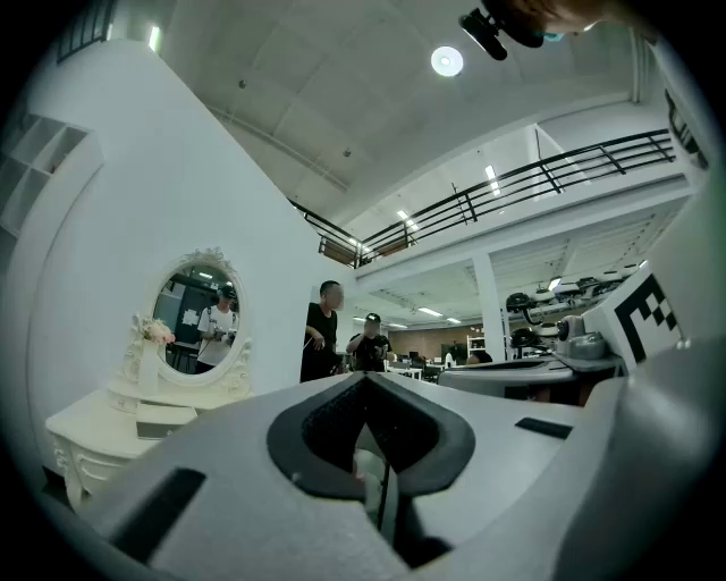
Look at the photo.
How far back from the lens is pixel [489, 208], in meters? 2.406 meters.
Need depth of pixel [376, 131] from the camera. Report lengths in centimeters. 295.3 centimeters.
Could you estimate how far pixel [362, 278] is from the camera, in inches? 144.9 inches.
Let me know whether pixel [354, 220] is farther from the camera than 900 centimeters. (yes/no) No.
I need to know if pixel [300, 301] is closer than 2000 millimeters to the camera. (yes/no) Yes.
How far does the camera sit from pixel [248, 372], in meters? 0.752 meters.
